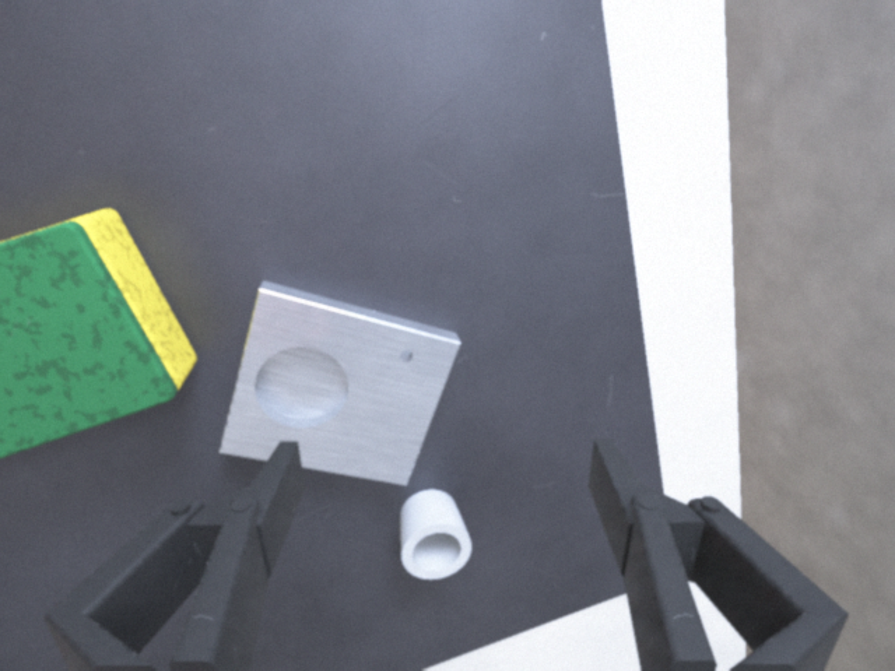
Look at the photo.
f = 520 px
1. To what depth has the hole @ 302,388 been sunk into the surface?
Approximately 7 mm.
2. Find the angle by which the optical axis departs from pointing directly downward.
Approximately 24 deg.
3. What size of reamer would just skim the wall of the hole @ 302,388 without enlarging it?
Approximately 36 mm.
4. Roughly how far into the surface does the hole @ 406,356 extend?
Approximately 5 mm.
